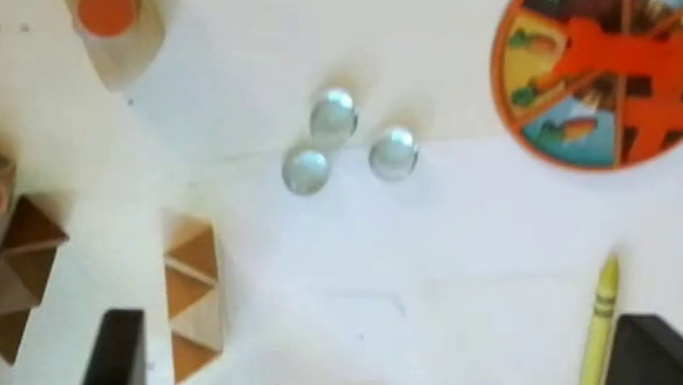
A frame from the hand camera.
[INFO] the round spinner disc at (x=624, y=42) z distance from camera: 34.4 cm
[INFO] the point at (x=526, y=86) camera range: 34.3 cm
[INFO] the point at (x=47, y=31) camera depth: 29.4 cm
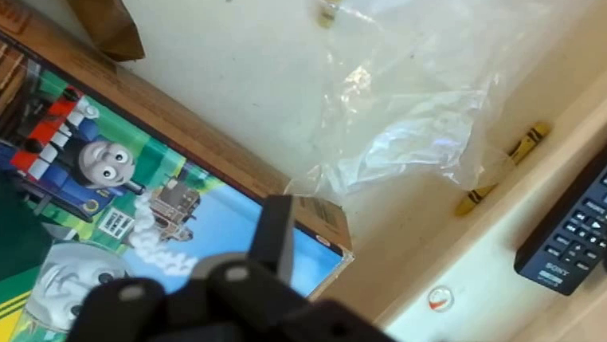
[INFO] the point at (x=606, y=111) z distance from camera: 32.6 cm
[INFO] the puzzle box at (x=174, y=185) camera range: 32.2 cm
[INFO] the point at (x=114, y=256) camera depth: 33.9 cm
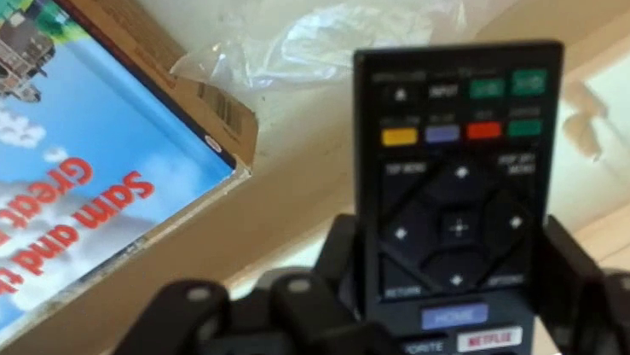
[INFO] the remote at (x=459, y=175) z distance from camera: 14.1 cm
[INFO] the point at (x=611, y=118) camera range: 28.8 cm
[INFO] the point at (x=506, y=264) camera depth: 14.8 cm
